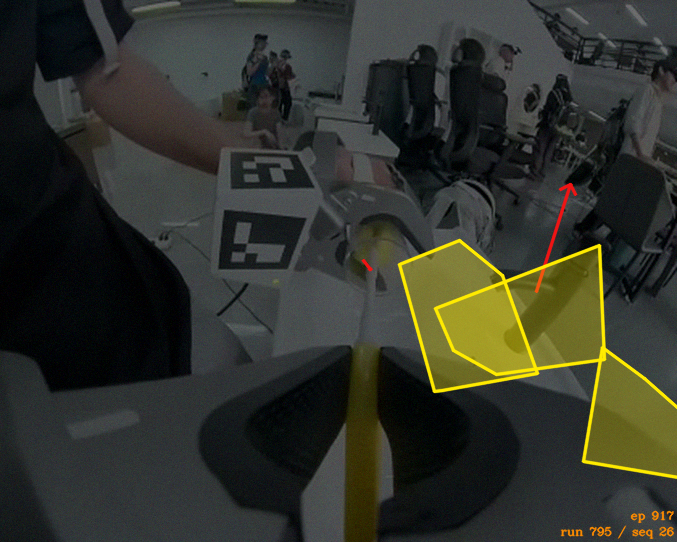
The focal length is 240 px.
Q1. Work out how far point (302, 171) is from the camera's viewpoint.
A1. 15.8 cm.

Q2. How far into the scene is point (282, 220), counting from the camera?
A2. 14.8 cm.

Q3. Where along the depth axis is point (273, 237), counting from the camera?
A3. 15.7 cm.

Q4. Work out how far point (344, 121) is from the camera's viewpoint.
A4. 147.9 cm.

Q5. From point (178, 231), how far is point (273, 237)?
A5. 191.3 cm.

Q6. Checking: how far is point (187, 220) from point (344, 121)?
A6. 142.0 cm.

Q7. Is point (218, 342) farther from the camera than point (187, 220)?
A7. No.

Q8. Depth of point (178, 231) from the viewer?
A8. 165.9 cm.

